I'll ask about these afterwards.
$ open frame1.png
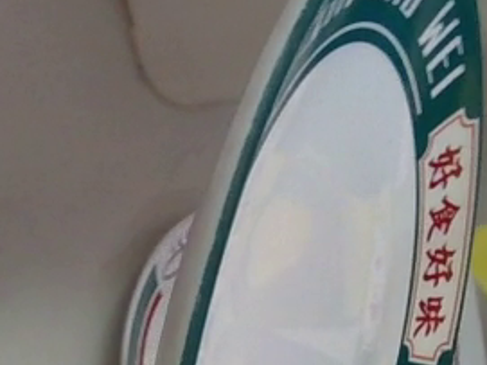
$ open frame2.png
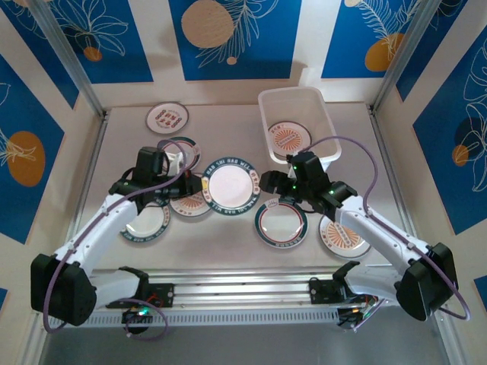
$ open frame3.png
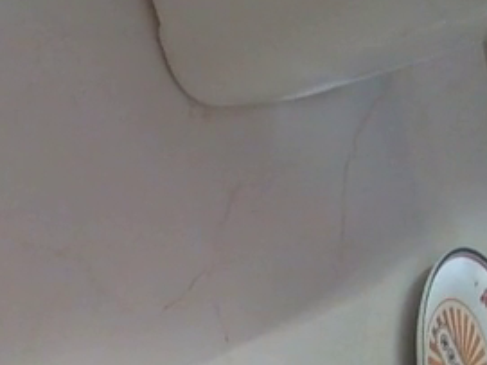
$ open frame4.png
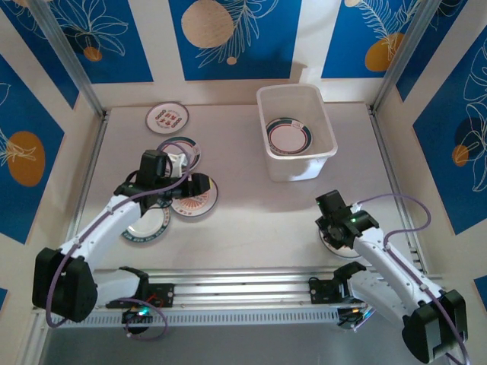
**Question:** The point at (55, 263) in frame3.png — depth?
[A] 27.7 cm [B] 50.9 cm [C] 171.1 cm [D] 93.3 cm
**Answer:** [A] 27.7 cm

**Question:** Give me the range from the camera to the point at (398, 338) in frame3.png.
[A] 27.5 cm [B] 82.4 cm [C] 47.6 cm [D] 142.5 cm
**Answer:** [C] 47.6 cm

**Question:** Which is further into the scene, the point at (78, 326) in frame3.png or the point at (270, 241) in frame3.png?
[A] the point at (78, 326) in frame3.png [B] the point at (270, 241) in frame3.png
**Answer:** [B] the point at (270, 241) in frame3.png

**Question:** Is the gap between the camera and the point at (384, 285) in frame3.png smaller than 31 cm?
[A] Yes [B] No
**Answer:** [B] No

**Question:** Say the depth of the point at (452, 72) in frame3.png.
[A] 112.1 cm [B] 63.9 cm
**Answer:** [B] 63.9 cm

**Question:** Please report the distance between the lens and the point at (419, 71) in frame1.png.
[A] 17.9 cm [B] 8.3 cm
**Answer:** [A] 17.9 cm

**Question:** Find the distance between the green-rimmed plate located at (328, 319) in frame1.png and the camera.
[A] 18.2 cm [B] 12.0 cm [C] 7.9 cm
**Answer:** [A] 18.2 cm

